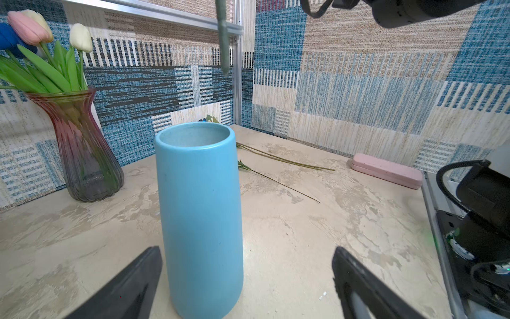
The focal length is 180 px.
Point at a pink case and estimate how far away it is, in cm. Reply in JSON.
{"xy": [386, 171], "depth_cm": 49.9}
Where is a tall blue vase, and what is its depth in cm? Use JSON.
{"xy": [198, 206], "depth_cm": 15.4}
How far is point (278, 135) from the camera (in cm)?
83.9
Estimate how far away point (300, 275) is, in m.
0.274
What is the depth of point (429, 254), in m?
0.313
